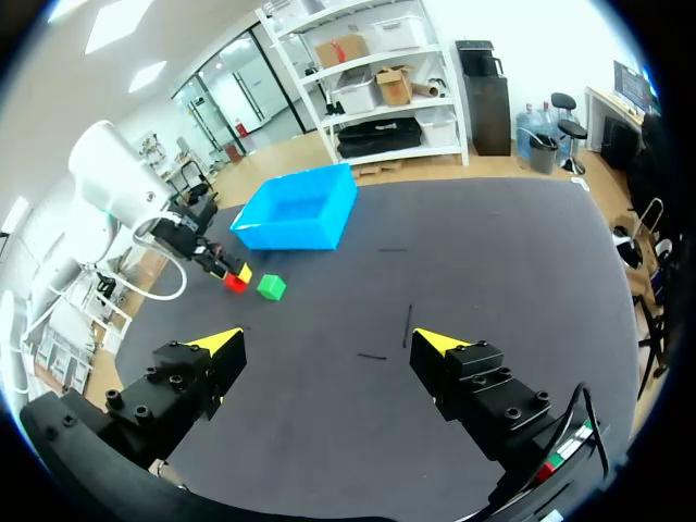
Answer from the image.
(1) Say which is more distant from the camera: the surface at (422, 172) or the surface at (359, 266).
Solution: The surface at (422, 172)
(2) How far is the surface at (270, 172) from the surface at (422, 172)? Answer in m.
Solution: 1.94 meters
(3) Does the surface at (270, 172) appear closer to the camera than the surface at (383, 70) in this picture? Write 1 for yes and 0 for no.
Solution: 0
